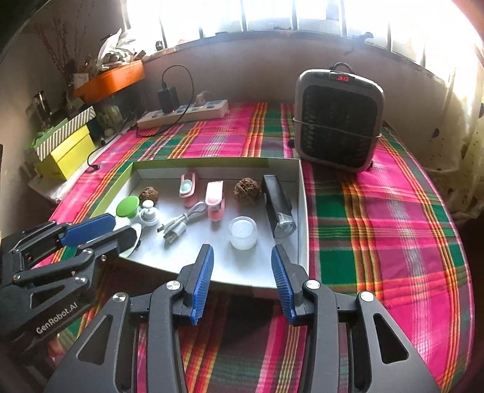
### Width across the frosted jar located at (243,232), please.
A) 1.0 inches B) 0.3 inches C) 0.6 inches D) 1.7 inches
A)

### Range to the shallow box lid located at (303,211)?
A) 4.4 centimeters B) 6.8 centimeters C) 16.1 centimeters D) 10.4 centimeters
C)

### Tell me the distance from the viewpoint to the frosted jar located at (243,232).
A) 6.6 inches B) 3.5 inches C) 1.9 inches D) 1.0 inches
A)

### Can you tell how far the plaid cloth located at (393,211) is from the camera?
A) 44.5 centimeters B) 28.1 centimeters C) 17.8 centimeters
C)

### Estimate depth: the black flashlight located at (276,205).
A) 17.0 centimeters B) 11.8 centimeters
A)

